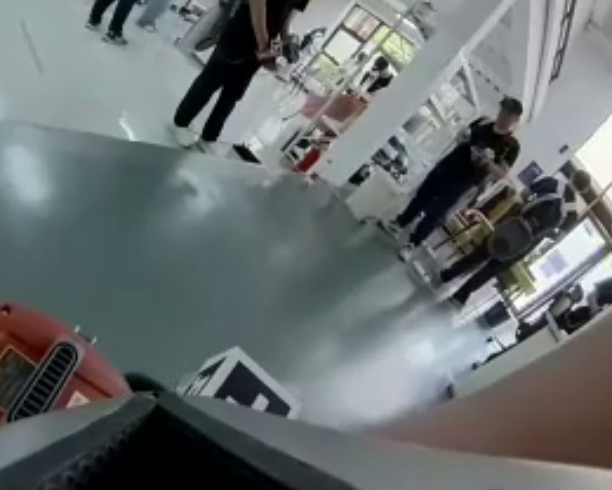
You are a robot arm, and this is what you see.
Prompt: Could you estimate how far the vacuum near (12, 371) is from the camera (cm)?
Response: Around 25.2 cm

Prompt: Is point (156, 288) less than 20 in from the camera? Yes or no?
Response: No

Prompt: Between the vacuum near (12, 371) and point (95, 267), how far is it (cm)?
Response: Around 70.4 cm

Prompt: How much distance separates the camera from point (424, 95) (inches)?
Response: Around 114.3 in

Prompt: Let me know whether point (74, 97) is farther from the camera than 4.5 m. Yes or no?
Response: No

